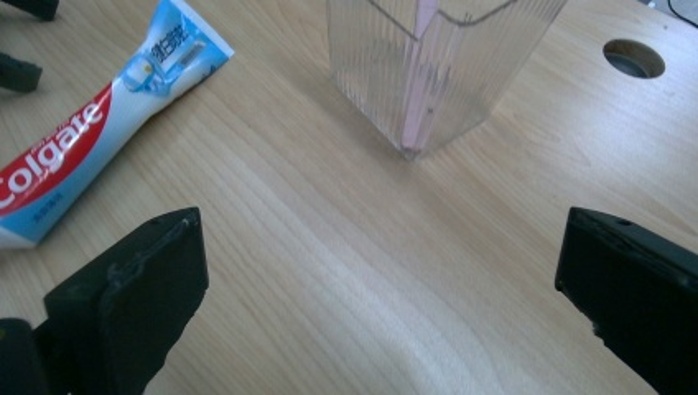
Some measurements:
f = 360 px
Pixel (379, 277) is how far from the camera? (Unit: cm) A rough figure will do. I'd estimate 20 cm.
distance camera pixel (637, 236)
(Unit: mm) 68 mm, roughly.
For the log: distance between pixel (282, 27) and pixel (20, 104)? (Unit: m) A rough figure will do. 0.20 m or so.
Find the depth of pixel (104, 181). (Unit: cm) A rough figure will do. Roughly 22 cm.
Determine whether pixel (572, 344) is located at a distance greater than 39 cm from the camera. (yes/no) no
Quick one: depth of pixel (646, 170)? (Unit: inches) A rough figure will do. Pixel (646, 170) sits about 10 in away.
